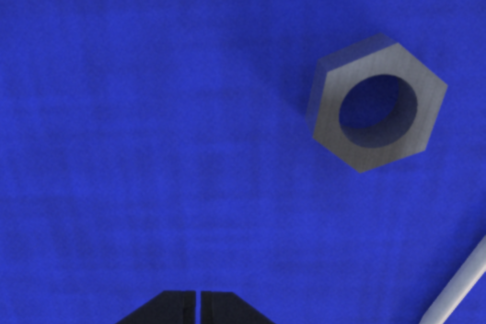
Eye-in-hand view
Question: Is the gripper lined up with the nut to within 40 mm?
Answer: no

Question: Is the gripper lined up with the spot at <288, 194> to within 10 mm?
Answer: no

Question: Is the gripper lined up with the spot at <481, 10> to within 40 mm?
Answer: no

